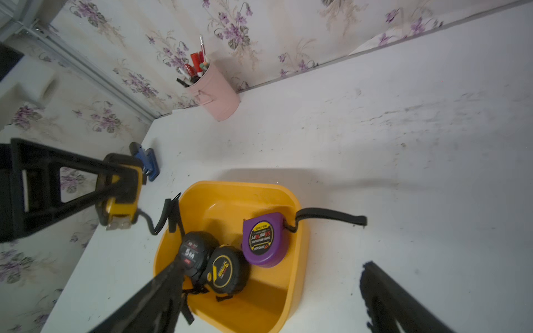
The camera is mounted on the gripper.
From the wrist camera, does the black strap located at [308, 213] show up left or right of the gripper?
right
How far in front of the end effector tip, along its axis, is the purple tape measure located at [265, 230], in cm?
13.7
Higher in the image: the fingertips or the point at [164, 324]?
the fingertips
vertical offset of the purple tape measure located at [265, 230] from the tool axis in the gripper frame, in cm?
down: 10.9
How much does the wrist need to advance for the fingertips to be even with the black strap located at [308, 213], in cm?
9.7
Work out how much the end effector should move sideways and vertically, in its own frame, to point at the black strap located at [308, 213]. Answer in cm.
right: 4.2 and down: 4.5
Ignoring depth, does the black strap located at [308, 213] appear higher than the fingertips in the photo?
yes
